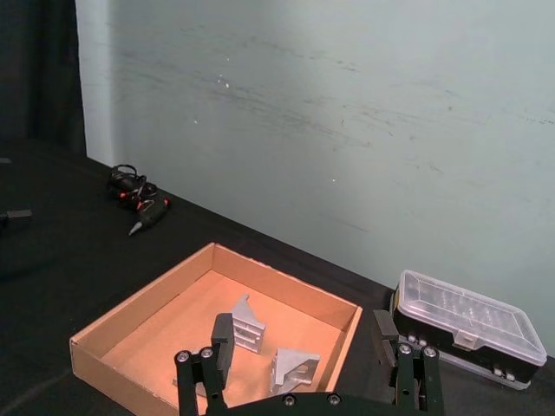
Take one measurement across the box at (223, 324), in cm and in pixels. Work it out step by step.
Physical size ≈ 27.7 cm
Edge pixels: (70, 349), (351, 304)
Size in pixels = √((351 − 70)² + (349 − 304)²) = 285 px
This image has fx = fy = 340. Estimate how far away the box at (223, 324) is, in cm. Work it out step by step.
Depth = focal length × physical size / size in pixels = 340 × 27.7 / 285 = 33.0 cm
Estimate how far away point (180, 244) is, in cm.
49.4
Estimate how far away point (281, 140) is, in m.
0.809
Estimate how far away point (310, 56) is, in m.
0.720
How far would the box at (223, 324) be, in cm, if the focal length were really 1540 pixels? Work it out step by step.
Depth = focal length × physical size / size in pixels = 1540 × 27.7 / 285 = 149.7 cm
